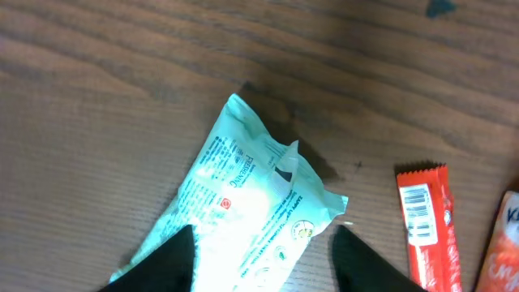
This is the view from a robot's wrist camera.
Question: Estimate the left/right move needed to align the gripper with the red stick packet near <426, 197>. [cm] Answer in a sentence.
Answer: Measured left/right from the fingertips, the red stick packet near <426, 197> sits 9 centimeters right.

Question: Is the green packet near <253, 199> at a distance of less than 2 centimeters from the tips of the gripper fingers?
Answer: no

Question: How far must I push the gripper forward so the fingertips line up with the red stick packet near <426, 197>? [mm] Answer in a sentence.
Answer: For the fingertips to be even with the red stick packet near <426, 197>, the arm must advance 46 millimeters.

